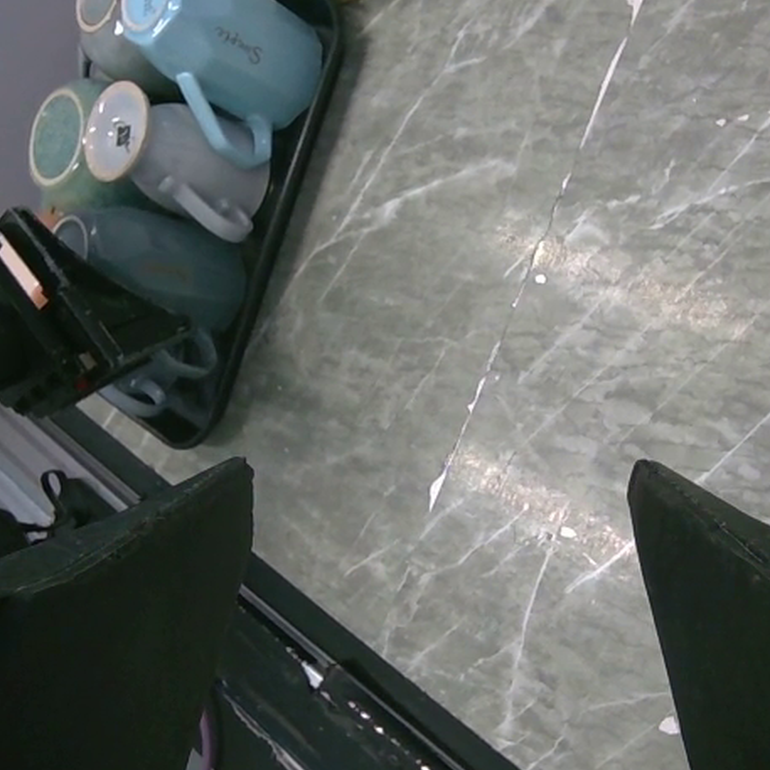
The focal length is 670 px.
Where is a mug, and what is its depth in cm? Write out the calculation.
Pixel: (145, 144)
Edge pixels: (156, 201), (195, 119)
Span in the image = √((195 − 156)² + (201 − 119)²) = 91 px
Real span ≈ 6.1 cm
Depth = focal length × real span / span in the image = 670 × 6.1 / 91 = 44.9 cm
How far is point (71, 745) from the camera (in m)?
0.082
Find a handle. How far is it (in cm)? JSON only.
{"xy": [233, 228], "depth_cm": 46.0}
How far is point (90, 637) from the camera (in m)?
0.085
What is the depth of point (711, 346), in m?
0.330
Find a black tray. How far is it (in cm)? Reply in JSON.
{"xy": [187, 430], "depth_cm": 50.9}
